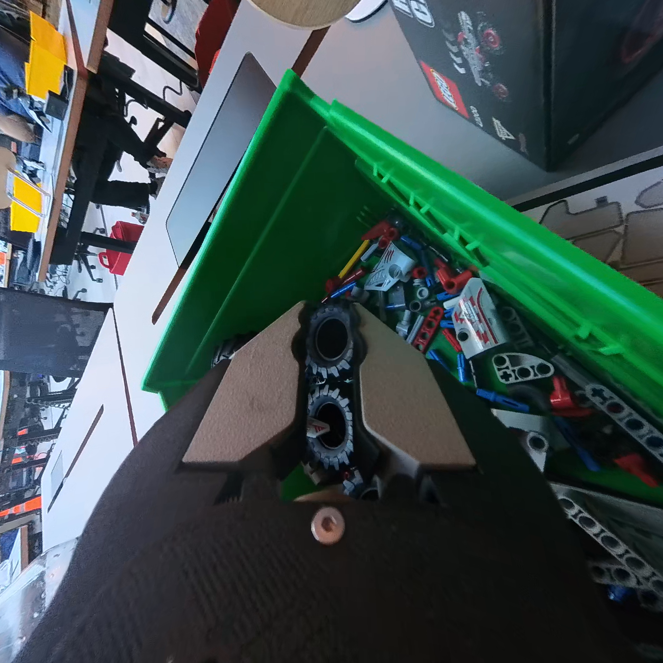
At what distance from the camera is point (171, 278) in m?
0.414

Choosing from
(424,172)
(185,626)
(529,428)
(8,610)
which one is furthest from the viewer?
(8,610)

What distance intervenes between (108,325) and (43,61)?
4.475 feet

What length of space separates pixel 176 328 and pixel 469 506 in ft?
0.578

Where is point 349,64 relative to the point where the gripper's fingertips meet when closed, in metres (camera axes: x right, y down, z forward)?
(0.015, -0.198, 0.069)

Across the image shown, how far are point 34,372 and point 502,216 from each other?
1702 mm

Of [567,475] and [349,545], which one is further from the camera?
[567,475]

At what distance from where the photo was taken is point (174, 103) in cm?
220.5

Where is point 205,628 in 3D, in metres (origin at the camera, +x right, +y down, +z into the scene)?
(-0.018, 0.042, 0.039)

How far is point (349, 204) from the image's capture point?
0.169 meters

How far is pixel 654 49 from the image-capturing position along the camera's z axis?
104 millimetres

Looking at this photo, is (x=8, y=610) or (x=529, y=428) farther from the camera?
(x=8, y=610)

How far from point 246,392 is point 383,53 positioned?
0.851 feet

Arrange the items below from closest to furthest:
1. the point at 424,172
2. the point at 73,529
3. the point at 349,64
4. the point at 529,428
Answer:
1. the point at 424,172
2. the point at 529,428
3. the point at 349,64
4. the point at 73,529

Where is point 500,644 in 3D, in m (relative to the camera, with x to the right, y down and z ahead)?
(0.023, 0.043, 0.038)

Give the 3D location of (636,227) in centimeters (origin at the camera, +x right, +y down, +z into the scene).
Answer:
(13.3, -4.5, 12.2)

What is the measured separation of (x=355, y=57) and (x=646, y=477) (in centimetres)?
31.3

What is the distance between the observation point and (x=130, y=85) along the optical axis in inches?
52.45

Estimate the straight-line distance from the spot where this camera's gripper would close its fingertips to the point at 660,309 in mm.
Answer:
119

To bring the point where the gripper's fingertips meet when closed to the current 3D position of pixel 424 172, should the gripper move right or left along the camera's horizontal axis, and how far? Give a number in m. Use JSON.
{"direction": "right", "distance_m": 0.027}

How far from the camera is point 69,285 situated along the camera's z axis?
4368mm

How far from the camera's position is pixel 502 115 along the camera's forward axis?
128 mm

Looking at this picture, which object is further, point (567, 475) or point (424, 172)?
point (567, 475)

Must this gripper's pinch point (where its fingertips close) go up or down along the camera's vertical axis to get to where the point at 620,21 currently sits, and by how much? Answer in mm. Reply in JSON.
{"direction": "up", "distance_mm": 80}

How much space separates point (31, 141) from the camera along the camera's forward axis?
1504 mm

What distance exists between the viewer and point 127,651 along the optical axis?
38 millimetres

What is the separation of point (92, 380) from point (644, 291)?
0.903m
